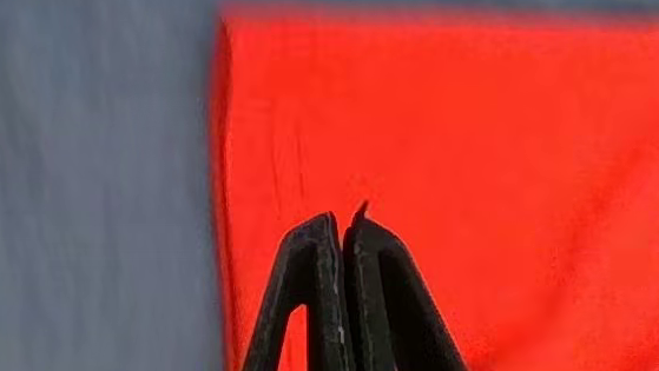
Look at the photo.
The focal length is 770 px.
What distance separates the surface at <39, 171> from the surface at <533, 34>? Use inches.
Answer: 5.4 in
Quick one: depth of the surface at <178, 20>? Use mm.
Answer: 187 mm
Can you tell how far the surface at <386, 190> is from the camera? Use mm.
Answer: 215 mm
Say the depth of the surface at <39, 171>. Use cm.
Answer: 18.2 cm
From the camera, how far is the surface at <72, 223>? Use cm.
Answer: 18.5 cm
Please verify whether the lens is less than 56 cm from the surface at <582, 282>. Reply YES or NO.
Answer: YES
